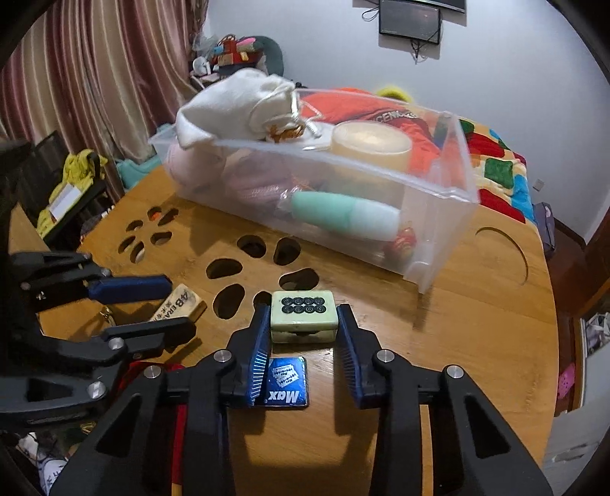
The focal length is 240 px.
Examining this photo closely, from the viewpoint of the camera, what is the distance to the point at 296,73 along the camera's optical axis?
4.712ft

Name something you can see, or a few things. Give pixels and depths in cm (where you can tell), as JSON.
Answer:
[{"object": "blue Max packet", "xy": [285, 382], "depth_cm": 10.5}, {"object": "pale green mahjong tile", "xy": [303, 319], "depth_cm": 11.3}, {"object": "colourful quilt", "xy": [500, 172]}]

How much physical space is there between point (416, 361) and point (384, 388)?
0.068m

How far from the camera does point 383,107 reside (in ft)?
0.640

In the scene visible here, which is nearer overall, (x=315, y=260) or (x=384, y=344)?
(x=384, y=344)

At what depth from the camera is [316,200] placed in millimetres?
139

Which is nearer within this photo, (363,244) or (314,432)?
(314,432)

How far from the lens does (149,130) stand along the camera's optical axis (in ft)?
4.495

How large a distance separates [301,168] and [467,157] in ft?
0.326

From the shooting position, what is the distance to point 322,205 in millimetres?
140

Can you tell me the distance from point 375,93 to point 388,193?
1721 mm

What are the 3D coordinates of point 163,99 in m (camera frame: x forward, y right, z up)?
(1.285, -1.043, 1.173)

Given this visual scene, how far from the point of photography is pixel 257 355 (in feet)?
0.272

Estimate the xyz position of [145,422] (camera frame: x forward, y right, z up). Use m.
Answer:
(0.041, -0.042, -0.046)

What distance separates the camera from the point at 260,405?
0.099m

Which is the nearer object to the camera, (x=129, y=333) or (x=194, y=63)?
(x=129, y=333)

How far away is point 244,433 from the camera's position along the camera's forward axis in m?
0.094
